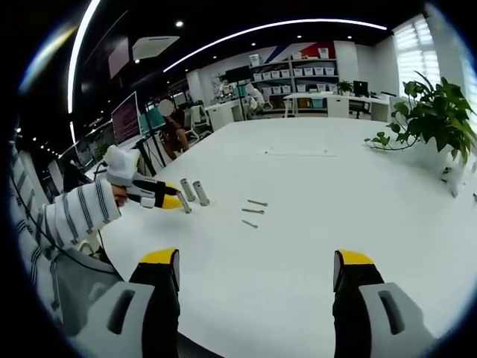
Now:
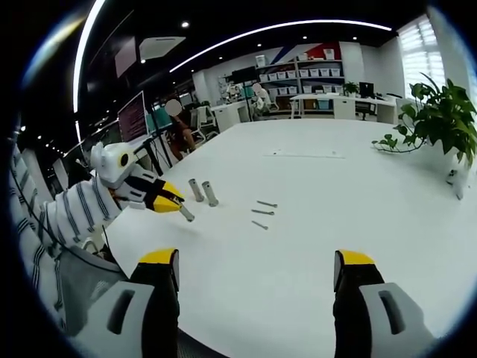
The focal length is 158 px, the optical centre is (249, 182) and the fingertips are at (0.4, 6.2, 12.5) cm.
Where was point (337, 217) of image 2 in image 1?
[330, 216]
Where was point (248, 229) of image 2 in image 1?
[240, 229]
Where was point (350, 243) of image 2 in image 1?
[344, 242]
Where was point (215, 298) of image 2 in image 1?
[208, 297]
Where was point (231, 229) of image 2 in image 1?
[222, 228]
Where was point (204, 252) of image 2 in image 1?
[197, 251]
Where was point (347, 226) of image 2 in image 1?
[341, 225]
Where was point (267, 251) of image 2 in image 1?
[258, 250]
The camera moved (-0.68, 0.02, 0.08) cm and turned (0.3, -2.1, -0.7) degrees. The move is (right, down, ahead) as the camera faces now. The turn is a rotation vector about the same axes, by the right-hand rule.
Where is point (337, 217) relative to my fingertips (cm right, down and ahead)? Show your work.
Same point in image 1: (330, 216)
Lens distortion: too large to triangulate
Depth ≈ 27.8 cm
Right of the camera ≈ 18.0 cm
Down from the camera ≈ 7.1 cm
Offset = (right, down, depth) − fingertips = (18.0, 7.1, 27.8) − (0.4, 6.2, 12.5) = (17.6, 0.9, 15.3) cm
Would the fingertips close on that exact spot? no
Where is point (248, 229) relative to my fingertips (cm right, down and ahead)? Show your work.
Same point in image 1: (240, 229)
Lens distortion: small
Without the rotation = (240, 229) rotated by (-0.3, 2.1, 0.7) degrees = (245, 230)
Parallax in x = 245 − 248 = -3 px, too small to triangulate
Depth ≈ 30.7 cm
Right of the camera ≈ -0.1 cm
Down from the camera ≈ 9.6 cm
Offset = (right, down, depth) − fingertips = (-0.1, 9.6, 30.7) − (0.4, 6.2, 12.5) = (-0.5, 3.4, 18.2) cm
Would the fingertips close on that exact spot? no
